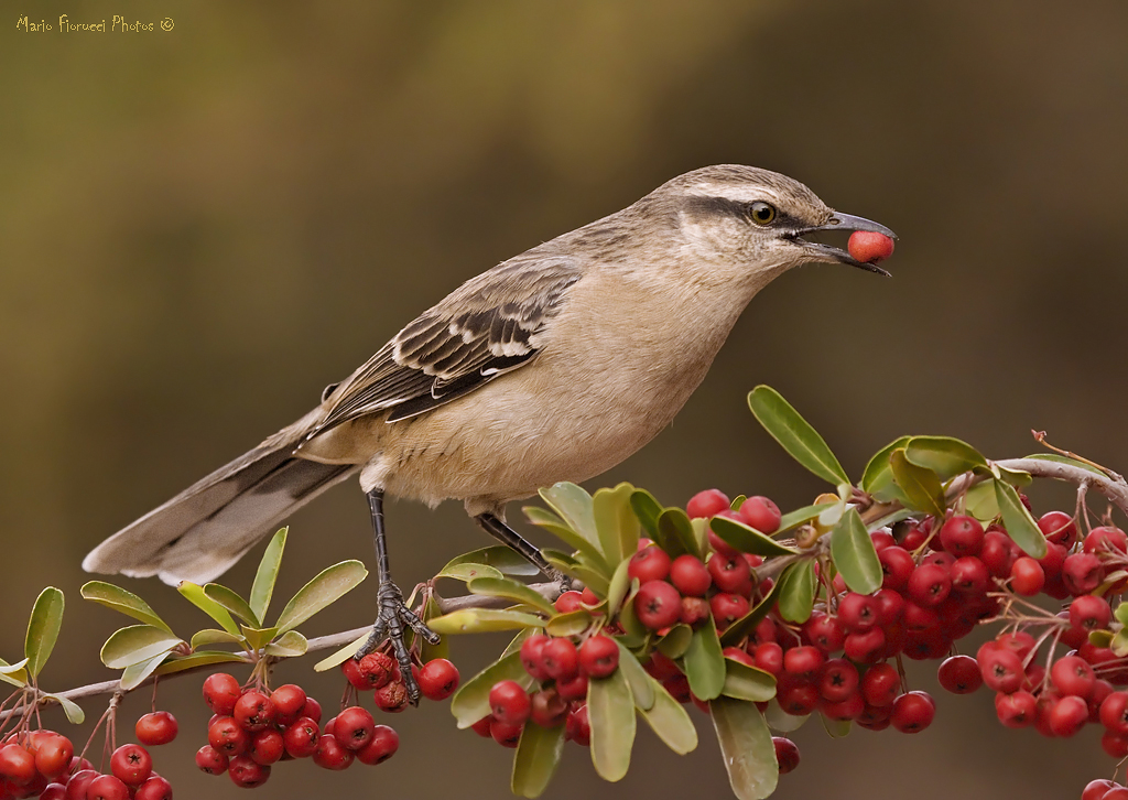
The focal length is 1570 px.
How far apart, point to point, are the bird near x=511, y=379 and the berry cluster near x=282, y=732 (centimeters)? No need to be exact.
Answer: 12 cm.
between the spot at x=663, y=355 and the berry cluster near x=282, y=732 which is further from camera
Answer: The spot at x=663, y=355.
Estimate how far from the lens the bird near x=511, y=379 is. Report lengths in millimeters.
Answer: 414 mm.
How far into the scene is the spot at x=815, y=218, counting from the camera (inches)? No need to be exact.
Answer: 16 in.
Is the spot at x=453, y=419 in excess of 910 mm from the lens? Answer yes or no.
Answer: No.
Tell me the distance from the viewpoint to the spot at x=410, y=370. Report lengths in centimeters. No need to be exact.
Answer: 44 cm.
